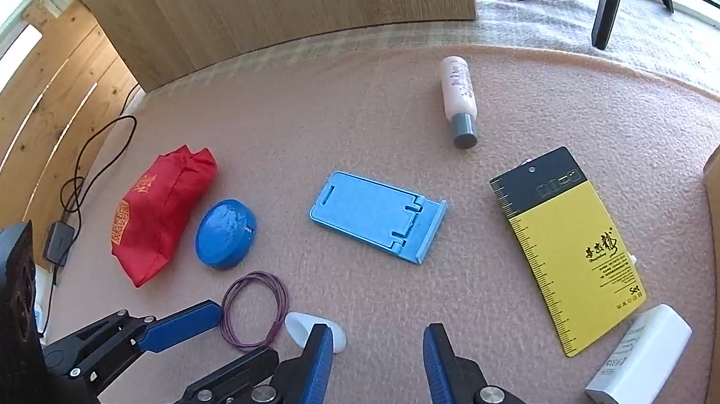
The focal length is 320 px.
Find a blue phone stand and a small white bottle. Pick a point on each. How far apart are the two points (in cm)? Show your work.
Blue phone stand: pixel (378, 217), depth ≈ 18.1 cm
Small white bottle: pixel (459, 101), depth ≈ 17.7 cm
Offset in the image plane ≈ 8.7 cm
Depth offset = 18.1 - 17.7 = 0.4 cm
Straight-line distance = √(offset in the image plane² + depth offset²) = √(8.7² + 0.4²) = 8.7 cm
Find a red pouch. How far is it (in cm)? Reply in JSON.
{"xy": [163, 217], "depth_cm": 20.7}
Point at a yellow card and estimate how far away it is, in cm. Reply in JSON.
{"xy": [570, 259], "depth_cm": 13.7}
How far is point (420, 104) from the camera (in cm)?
20.8
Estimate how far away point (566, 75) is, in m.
0.18
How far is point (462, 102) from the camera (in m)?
0.18
